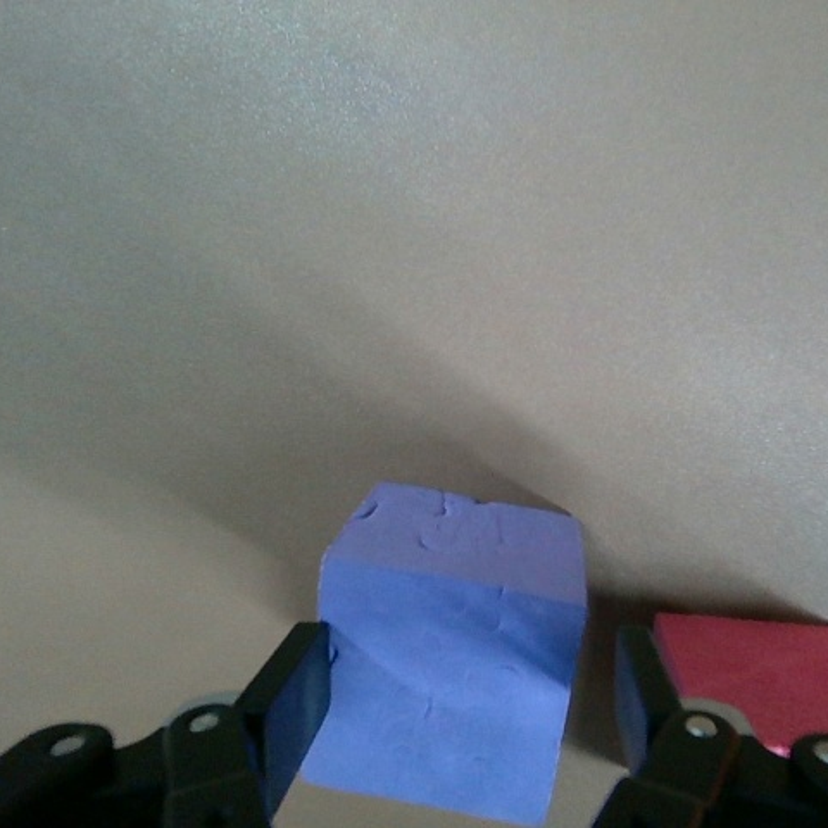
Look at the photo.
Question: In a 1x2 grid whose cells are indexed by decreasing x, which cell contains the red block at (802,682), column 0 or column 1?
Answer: Column 0.

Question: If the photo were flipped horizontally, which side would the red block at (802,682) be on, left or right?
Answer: Left.

